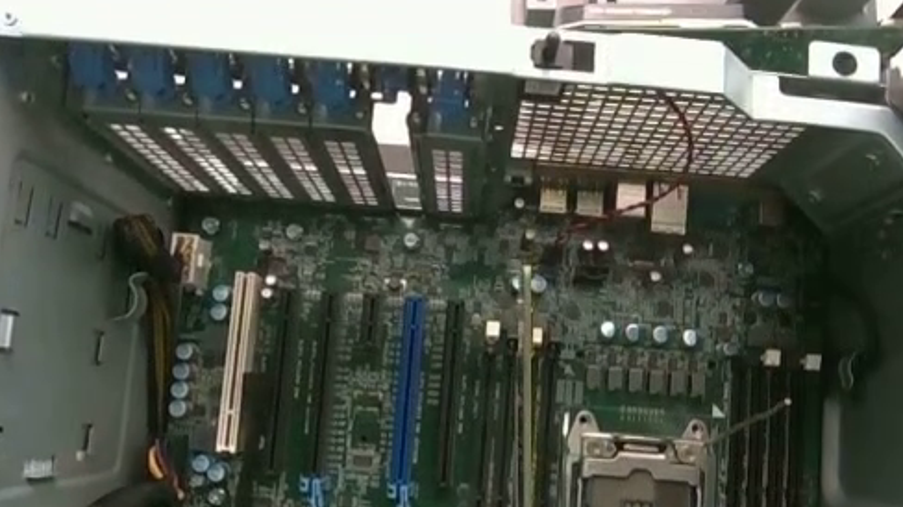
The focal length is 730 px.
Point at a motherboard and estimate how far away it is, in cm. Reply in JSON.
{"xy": [404, 389], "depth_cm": 35.3}
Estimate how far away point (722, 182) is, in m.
0.342
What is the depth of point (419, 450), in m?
0.356
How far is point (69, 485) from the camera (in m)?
0.283
